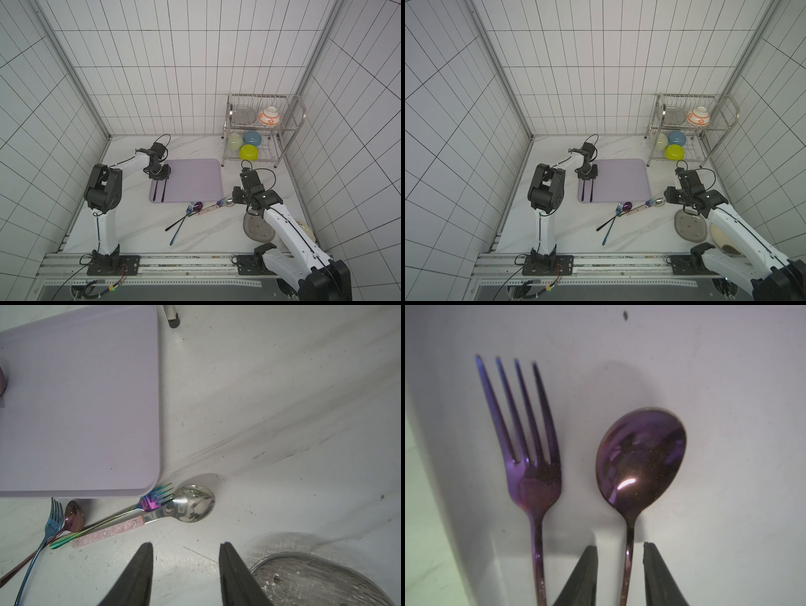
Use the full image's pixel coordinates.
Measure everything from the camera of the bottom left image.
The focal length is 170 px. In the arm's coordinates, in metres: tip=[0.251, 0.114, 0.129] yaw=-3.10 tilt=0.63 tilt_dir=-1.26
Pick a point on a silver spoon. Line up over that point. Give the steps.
Silver spoon: at (192, 503)
Where the gripper would land: (205, 517)
Error right in the image ≈ -0.013 m
Error up in the image ≈ 0.015 m
Image right, in the arm's axes = (cos(yaw), sin(yaw)) = (cos(-3.10), sin(-3.10)) = (-0.999, -0.042)
Image up, in the arm's axes = (-sin(yaw), cos(yaw)) = (0.042, -0.999)
Move = error right × image right + error up × image up = -0.013 × (-0.999, -0.042) + 0.015 × (0.042, -0.999) = (0.014, -0.014) m
New position = tip + move = (0.251, 0.114) + (0.014, -0.014) = (0.265, 0.100) m
Distance to move = √(0.014² + (-0.014)²) = 0.01980 m
Already lined up (within 0.02 m)? 0.01980 < 0.02, so yes
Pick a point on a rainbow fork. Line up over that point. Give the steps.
Rainbow fork: at (150, 501)
Where the gripper would land: (205, 517)
Error right in the image ≈ -0.072 m
Error up in the image ≈ 0.013 m
Image right, in the arm's axes = (cos(yaw), sin(yaw)) = (cos(-3.10), sin(-3.10)) = (-0.999, -0.042)
Image up, in the arm's axes = (-sin(yaw), cos(yaw)) = (0.042, -0.999)
Move = error right × image right + error up × image up = -0.072 × (-0.999, -0.042) + 0.013 × (0.042, -0.999) = (0.072, -0.010) m
New position = tip + move = (0.251, 0.114) + (0.072, -0.010) = (0.323, 0.104) m
Distance to move = √(0.072² + (-0.010)²) = 0.073 m
Already lined up (within 0.02 m)? 0.073 ≥ 0.02, so no
